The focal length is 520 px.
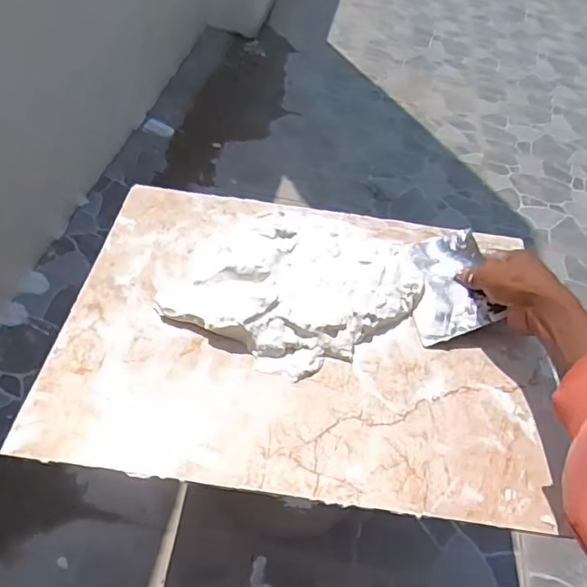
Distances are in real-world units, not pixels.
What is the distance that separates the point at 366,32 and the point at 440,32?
0.946 feet

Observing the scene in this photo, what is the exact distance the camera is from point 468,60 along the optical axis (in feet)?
5.990

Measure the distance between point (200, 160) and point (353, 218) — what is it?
77.0cm

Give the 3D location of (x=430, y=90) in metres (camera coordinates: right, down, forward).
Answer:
(0.436, -0.645, 1.667)

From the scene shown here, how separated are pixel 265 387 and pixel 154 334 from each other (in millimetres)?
128

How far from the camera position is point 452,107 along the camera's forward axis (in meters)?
1.611

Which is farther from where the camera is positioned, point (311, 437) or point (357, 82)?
point (357, 82)

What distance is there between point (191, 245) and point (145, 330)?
0.123m

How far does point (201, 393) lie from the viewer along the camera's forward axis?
1.602 ft

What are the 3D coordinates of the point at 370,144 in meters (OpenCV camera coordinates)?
(0.210, -0.404, 1.425)

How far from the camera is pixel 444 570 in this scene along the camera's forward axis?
0.747 m

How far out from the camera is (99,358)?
50.5 centimetres

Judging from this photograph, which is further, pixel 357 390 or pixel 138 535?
pixel 138 535

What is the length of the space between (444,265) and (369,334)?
0.436 feet

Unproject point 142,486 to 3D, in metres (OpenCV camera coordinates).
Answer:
(-0.226, 0.288, 0.783)

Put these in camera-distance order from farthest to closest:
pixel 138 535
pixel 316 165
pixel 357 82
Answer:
pixel 357 82 > pixel 316 165 > pixel 138 535

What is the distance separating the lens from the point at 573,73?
182.2cm

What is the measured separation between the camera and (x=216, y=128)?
4.615ft

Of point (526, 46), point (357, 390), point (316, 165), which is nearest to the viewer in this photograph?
point (357, 390)

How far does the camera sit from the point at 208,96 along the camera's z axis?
1.494 m

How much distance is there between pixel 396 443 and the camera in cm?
47.3

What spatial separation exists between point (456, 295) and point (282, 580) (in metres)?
0.469

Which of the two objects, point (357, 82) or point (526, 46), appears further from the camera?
point (526, 46)
